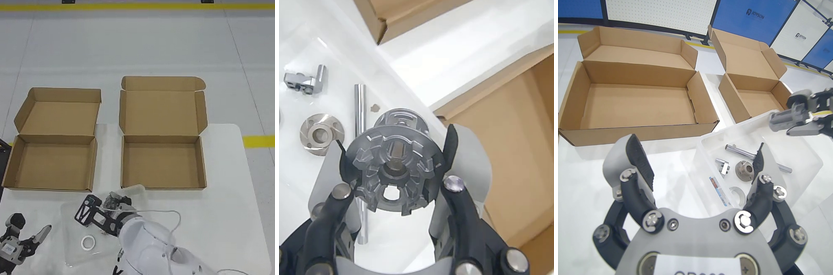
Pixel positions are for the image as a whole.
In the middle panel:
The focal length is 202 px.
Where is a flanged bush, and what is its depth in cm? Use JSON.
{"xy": [321, 134], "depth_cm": 26.7}
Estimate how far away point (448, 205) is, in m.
0.08
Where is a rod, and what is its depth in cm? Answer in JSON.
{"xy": [359, 112], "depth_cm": 28.0}
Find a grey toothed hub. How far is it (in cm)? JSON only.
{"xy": [392, 144], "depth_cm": 11.0}
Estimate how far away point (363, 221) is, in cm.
28.8
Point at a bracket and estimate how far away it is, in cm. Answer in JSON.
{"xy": [304, 81], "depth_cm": 24.8}
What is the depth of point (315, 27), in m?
0.26
